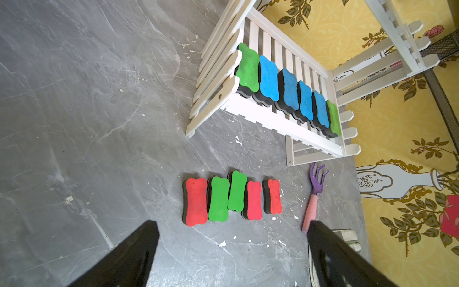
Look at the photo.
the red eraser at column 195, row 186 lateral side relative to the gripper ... Left.
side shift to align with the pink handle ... Right: 0.220 meters.
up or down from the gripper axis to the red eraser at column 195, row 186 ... Down.
